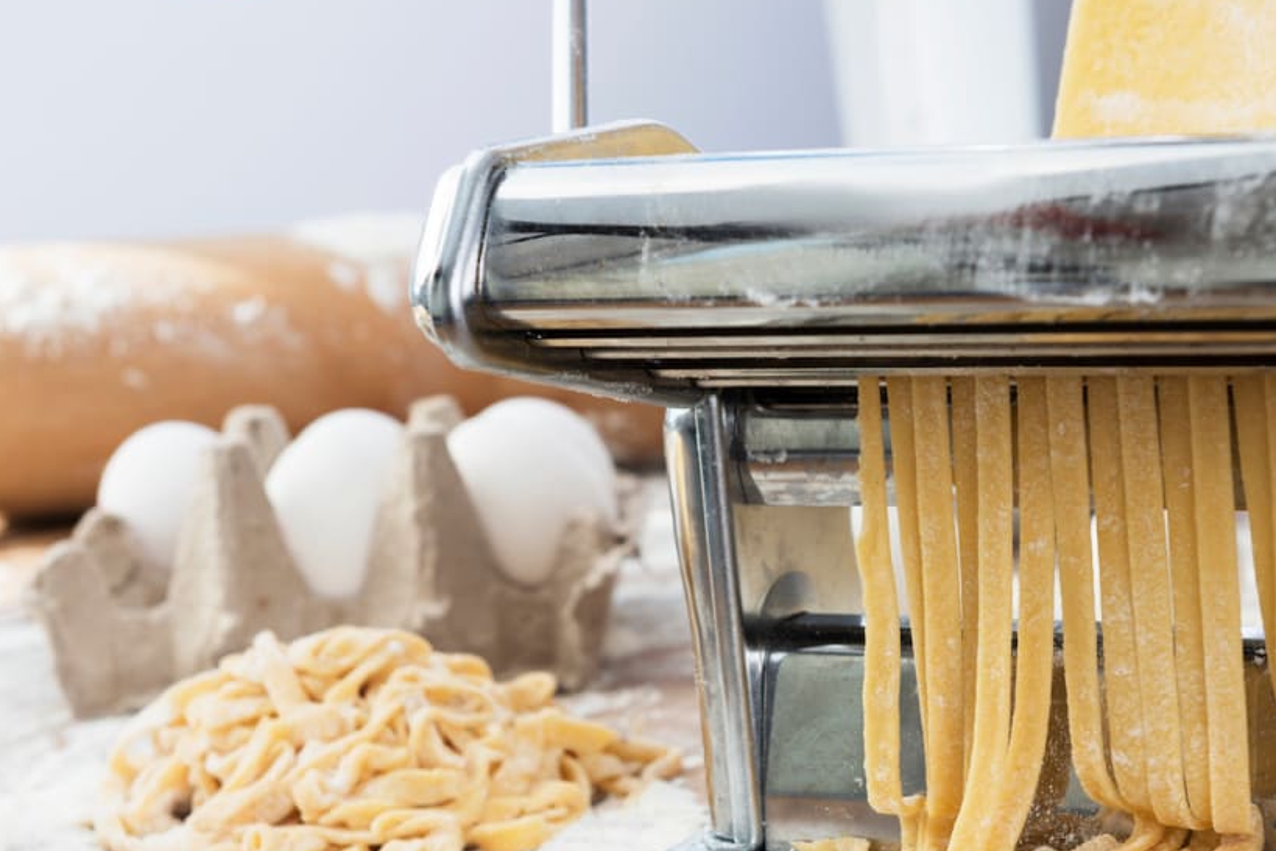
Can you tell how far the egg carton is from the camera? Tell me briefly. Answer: 0.757 m, roughly.
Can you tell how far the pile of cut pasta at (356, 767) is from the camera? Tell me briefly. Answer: 0.631 m, roughly.
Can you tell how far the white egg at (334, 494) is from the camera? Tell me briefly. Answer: 0.772 m, roughly.
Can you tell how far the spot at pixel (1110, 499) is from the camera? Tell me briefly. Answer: 0.526 m, roughly.
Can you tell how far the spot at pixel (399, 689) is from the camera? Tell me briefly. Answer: 0.648 m, roughly.
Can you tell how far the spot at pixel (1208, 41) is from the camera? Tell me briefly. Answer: 0.546 m, roughly.
